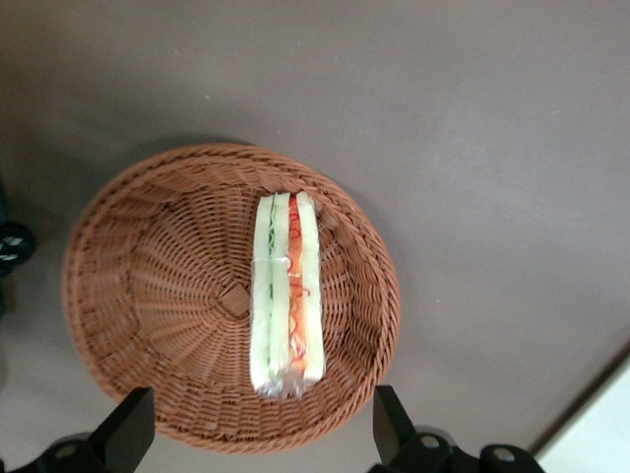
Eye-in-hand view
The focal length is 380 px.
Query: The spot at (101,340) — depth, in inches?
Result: I'd say 13.6 inches.
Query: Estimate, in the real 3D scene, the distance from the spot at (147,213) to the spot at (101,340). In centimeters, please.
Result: About 12.6 centimeters.
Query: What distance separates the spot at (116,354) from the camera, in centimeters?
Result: The camera is 35.5 centimeters from the spot at (116,354).
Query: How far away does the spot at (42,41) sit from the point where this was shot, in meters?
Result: Close to 0.314 meters.
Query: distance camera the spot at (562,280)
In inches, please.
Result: About 14.2 inches from the camera.
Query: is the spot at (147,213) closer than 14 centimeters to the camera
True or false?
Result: False
